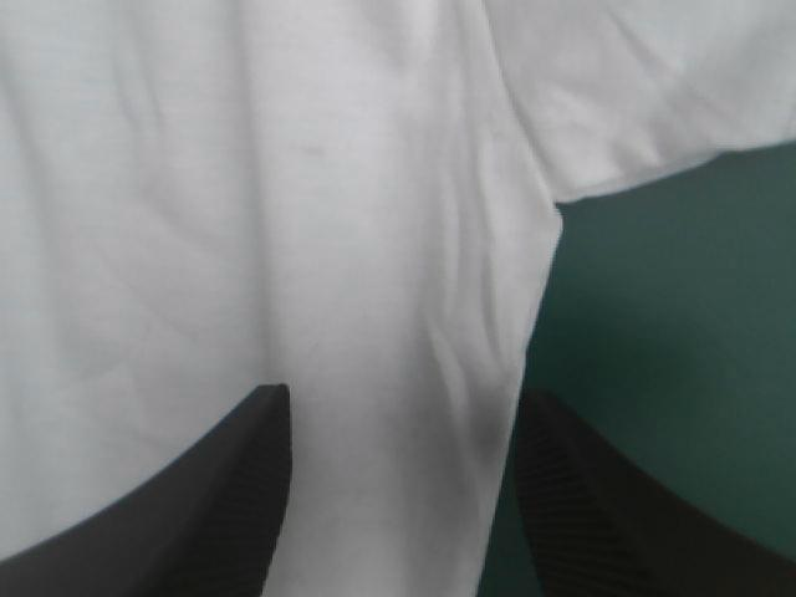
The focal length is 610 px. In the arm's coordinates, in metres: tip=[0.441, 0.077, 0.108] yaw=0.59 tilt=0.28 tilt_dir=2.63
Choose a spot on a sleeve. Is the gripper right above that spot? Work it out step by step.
Sleeve: pixel (631, 92)
Going straight down, the gripper lands at: (414, 395)
Error right in the image ≈ 0.045 m
Error up in the image ≈ 0.070 m
Image right, in the arm's axes = (cos(yaw), sin(yaw)) = (cos(0.59), sin(0.59)) = (0.831, 0.556)
Image up, in the arm's axes = (-sin(yaw), cos(yaw)) = (-0.556, 0.831)
Move = error right · image right + error up · image up = 0.045 · (0.831, 0.556) + 0.070 · (-0.556, 0.831) = (-0.002, 0.083) m
New position = tip + move = (0.441, 0.077) + (-0.002, 0.083) = (0.439, 0.160) m
Distance to move = √((-0.002)² + 0.083²) = 0.083 m
Lined up (within 0.02 m)? 0.083 ≥ 0.02, so no
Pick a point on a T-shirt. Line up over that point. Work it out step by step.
T-shirt: pixel (302, 193)
Going straight down, the gripper lands at: (414, 395)
Error right in the image ≈ -0.027 m
Error up in the image ≈ 0.047 m
Image right, in the arm's axes = (cos(yaw), sin(yaw)) = (cos(0.59), sin(0.59)) = (0.831, 0.556)
Image up, in the arm's axes = (-sin(yaw), cos(yaw)) = (-0.556, 0.831)
Move = error right · image right + error up · image up = -0.027 · (0.831, 0.556) + 0.047 · (-0.556, 0.831) = (-0.049, 0.024) m
New position = tip + move = (0.441, 0.077) + (-0.049, 0.024) = (0.392, 0.101) m
Distance to move = √((-0.049)² + 0.024²) = 0.055 m
Already lined up (within 0.02 m)? 0.055 ≥ 0.02, so no
